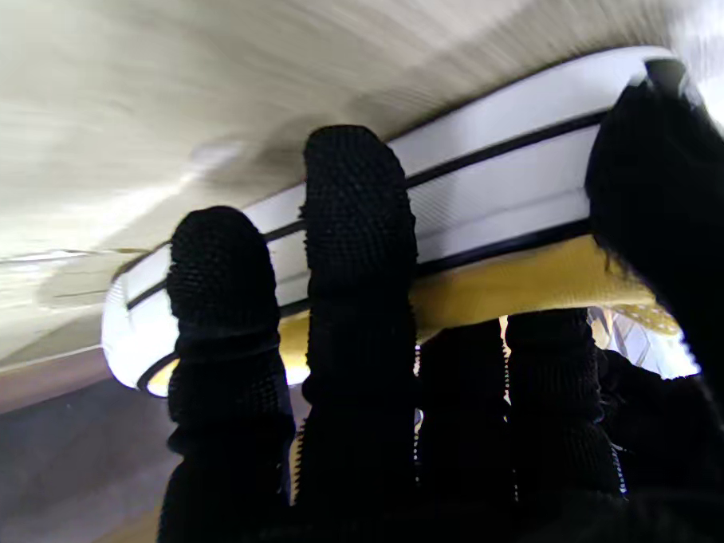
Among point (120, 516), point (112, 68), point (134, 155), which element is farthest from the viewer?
point (120, 516)

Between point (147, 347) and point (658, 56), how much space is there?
167 millimetres

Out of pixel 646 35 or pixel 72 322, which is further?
pixel 72 322

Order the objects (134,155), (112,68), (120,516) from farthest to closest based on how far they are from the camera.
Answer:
(120,516) > (134,155) > (112,68)

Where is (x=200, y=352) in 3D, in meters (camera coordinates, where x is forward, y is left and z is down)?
(0.093, 0.032, 0.016)

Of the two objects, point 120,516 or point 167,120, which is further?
point 120,516

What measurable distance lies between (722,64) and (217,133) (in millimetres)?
136

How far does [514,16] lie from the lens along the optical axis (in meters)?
0.065

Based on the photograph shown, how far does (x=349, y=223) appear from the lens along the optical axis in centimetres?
7.5

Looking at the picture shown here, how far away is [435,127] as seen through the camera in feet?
0.318

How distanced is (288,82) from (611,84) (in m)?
0.064

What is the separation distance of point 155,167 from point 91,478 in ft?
1.584

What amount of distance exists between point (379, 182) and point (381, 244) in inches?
0.42

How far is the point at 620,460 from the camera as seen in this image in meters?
0.220

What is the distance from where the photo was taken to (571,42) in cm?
7.7

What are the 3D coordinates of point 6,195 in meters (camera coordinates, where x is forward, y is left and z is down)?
(0.083, 0.061, -0.013)

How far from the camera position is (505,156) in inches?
3.57

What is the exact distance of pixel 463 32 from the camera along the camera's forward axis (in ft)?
0.216

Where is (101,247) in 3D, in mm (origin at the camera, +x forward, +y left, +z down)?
(130, 71, -7)

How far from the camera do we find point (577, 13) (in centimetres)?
6.8

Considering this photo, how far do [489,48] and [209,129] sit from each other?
5.0 cm

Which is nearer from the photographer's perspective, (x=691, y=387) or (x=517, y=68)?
(x=517, y=68)

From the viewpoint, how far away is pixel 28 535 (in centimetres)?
41.9
